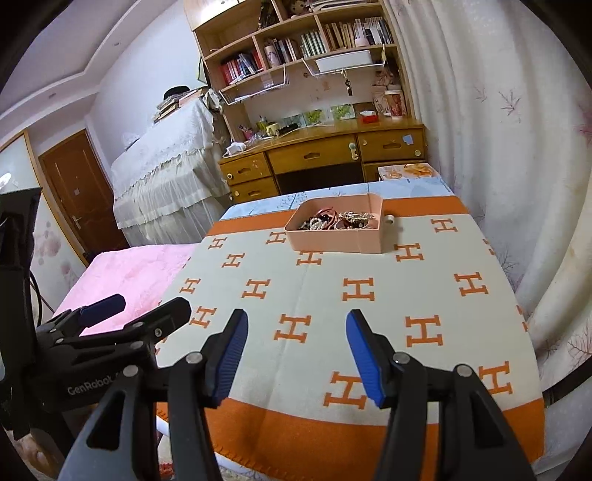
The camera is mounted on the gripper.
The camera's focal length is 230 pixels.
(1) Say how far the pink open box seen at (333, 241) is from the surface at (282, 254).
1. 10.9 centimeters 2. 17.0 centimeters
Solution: 1
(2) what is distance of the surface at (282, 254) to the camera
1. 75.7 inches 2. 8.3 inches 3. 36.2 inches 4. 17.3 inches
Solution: 4
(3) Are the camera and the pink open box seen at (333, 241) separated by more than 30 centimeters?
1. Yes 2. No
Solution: 1
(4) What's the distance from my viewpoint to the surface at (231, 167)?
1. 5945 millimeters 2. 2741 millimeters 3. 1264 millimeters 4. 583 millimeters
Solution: 3
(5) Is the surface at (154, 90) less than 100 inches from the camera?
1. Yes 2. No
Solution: 1
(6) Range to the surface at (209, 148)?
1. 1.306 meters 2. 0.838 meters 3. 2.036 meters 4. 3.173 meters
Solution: 1
